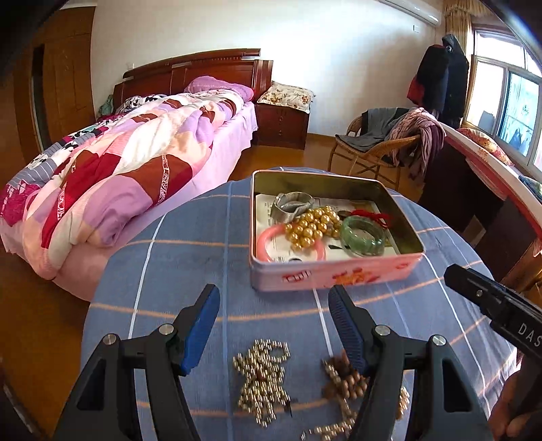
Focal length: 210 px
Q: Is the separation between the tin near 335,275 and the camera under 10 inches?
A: yes
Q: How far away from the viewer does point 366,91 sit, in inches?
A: 70.7 inches
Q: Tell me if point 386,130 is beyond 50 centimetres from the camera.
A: yes
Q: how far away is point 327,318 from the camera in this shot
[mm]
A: 186 millimetres
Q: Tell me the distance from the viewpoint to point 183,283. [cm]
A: 19.5 centimetres
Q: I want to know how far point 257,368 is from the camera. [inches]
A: 5.5 inches
